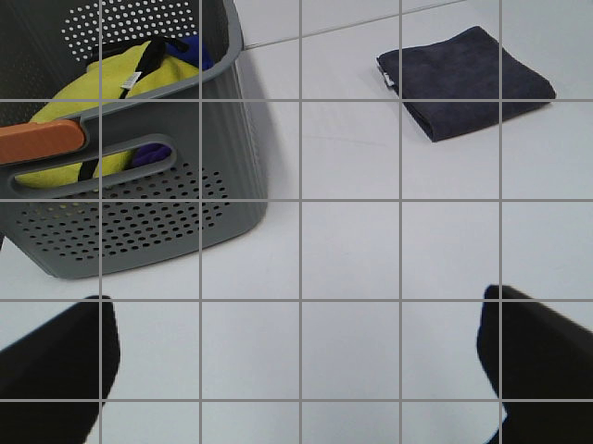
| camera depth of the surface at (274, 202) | 47.0 cm |
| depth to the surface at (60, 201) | 34.6 cm |
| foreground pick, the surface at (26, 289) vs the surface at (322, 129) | The surface at (26, 289) |
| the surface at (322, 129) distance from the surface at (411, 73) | 12.5 cm |
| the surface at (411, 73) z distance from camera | 54.3 cm |
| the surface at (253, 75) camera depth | 62.0 cm |
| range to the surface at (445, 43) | 57.4 cm |
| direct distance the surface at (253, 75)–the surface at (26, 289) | 37.1 cm |
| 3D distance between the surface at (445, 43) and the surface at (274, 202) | 30.5 cm |
